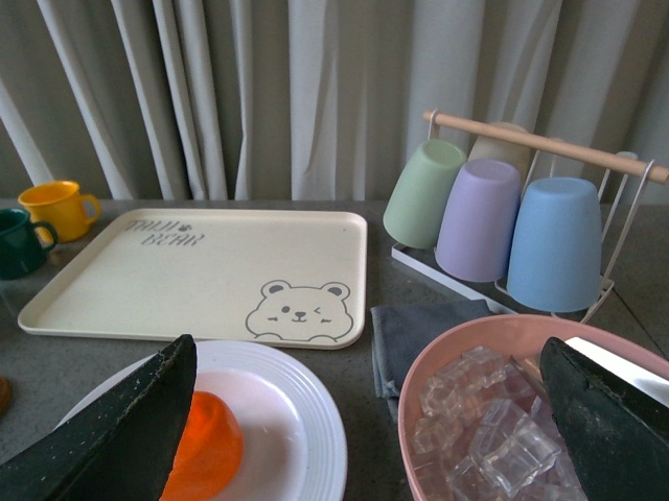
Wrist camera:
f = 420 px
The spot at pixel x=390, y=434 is 0.0 centimetres above the table.
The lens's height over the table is 30.8 centimetres.
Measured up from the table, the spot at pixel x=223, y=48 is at 23.1 centimetres.
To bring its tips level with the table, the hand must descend 23.4 centimetres.
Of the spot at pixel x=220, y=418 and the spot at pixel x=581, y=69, the spot at pixel x=581, y=69 is higher.
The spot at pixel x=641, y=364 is 9.2 centimetres above the table.
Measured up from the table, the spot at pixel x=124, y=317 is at 0.0 centimetres.
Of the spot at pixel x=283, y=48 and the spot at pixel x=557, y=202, the spot at pixel x=283, y=48 is higher.
